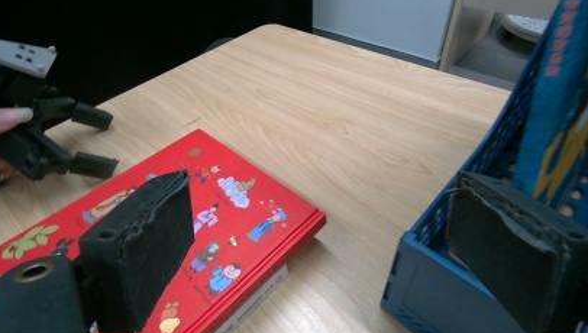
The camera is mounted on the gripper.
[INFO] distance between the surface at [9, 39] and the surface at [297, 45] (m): 1.103
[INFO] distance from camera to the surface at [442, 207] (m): 0.200
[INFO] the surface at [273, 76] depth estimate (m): 0.460
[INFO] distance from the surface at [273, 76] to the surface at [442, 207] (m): 0.330
